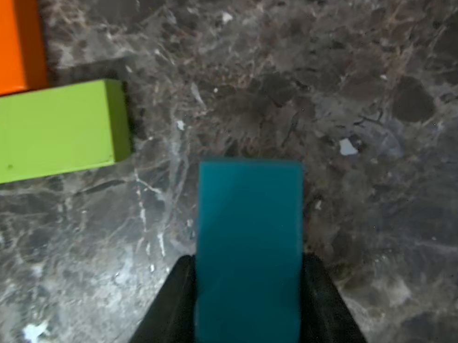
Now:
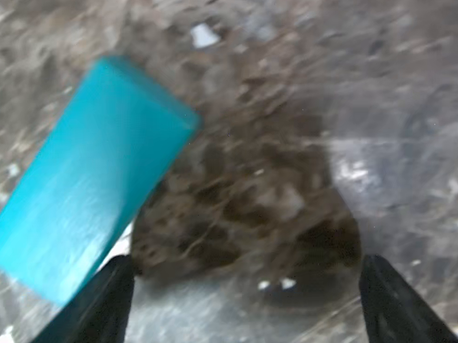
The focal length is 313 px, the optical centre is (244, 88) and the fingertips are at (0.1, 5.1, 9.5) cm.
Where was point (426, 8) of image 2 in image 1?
out of view
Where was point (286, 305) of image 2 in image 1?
out of view
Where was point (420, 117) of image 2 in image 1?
out of view
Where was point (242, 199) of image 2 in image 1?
[360, 280]
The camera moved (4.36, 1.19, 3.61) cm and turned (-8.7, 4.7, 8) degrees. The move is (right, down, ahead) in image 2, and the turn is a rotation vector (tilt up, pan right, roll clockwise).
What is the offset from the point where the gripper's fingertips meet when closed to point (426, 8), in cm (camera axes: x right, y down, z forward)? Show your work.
In image 1: out of view, so can't triangulate
Depth by eye: about 9.2 cm
Right of the camera: about 5.4 cm
Down from the camera: about -2.2 cm
Offset = (right, down, depth) - fingertips = (5.4, -2.2, 9.2) - (0.1, 5.1, 9.5) = (5.3, -7.3, -0.3) cm
If I closed now, would that point be between the fingertips? no
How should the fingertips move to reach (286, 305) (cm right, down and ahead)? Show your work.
In image 1: out of view, so can't triangulate
Depth by eye: about 10.4 cm
Right of the camera: about 1.4 cm
Down from the camera: about 6.7 cm
Offset = (right, down, depth) - fingertips = (1.4, 6.7, 10.4) - (0.1, 5.1, 9.5) = (1.3, 1.6, 0.9) cm
If I closed now, would that point be between the fingertips? no
